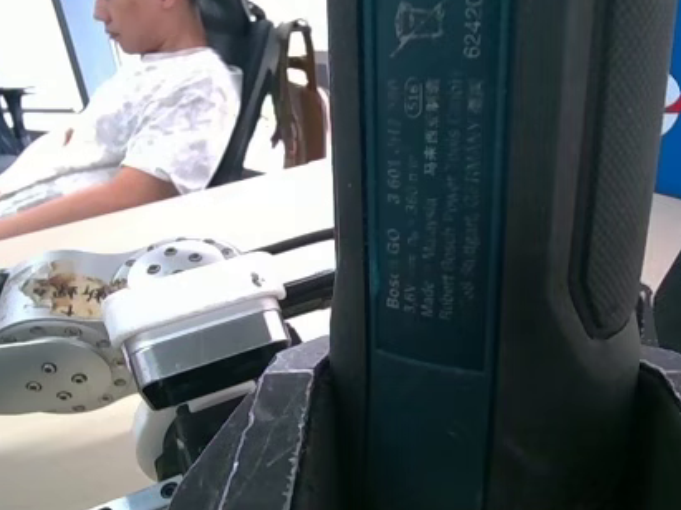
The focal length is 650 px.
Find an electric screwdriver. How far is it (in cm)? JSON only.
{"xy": [502, 17], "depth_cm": 5.7}
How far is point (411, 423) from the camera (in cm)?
7.0
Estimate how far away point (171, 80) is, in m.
1.238
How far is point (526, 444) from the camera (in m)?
0.069
